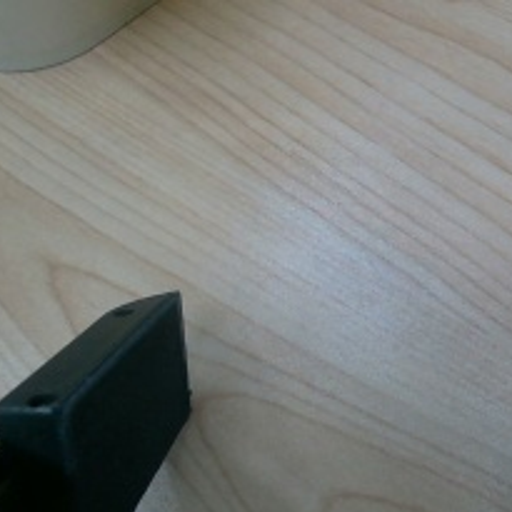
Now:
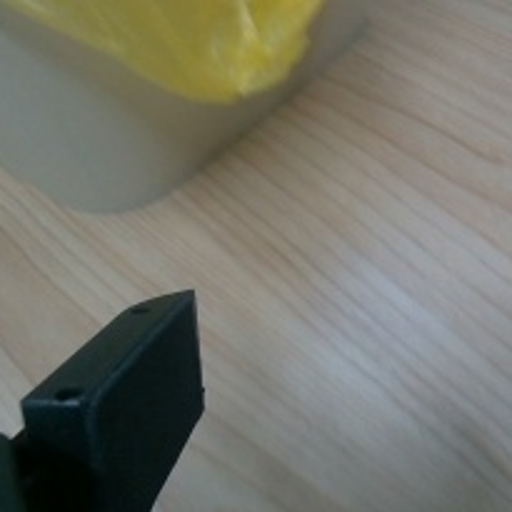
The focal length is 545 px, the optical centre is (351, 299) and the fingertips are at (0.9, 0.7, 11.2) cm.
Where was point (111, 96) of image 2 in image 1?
out of view
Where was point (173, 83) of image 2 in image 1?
out of view
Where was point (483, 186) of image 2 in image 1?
[433, 22]
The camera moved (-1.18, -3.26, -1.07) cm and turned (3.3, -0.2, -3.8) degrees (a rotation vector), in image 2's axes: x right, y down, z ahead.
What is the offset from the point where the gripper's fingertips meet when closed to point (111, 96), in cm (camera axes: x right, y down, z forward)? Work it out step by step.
In image 1: out of view, so can't triangulate
Estimated depth: about 12.2 cm
Right of the camera = (x - centre x) * depth / focal length = (111 - 351) * 12.2 / 545 = -5.4 cm
Down from the camera = (y - centre y) * depth / focal length = (96 - 299) * 12.2 / 545 = -4.5 cm
Offset = (right, down, depth) - fingertips = (-5.4, -4.5, 12.2) - (0.9, 0.7, 11.2) = (-6.3, -5.2, 1.0) cm
Between the fingers? no
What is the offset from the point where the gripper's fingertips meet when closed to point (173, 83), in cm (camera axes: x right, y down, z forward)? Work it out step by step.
In image 1: out of view, so can't triangulate
Estimated depth: about 12.5 cm
Right of the camera = (x - centre x) * depth / focal length = (173 - 351) * 12.5 / 545 = -4.1 cm
Down from the camera = (y - centre y) * depth / focal length = (83 - 299) * 12.5 / 545 = -5.0 cm
Offset = (right, down, depth) - fingertips = (-4.1, -5.0, 12.5) - (0.9, 0.7, 11.2) = (-5.0, -5.7, 1.3) cm
Between the fingers? no
